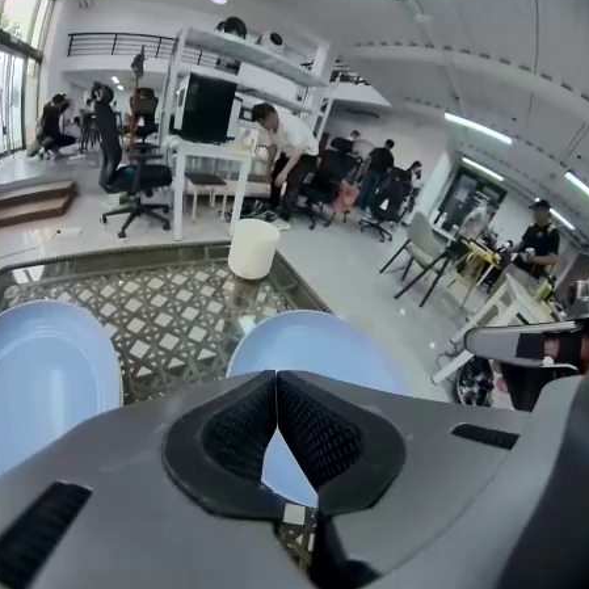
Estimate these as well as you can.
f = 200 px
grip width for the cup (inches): 3.1
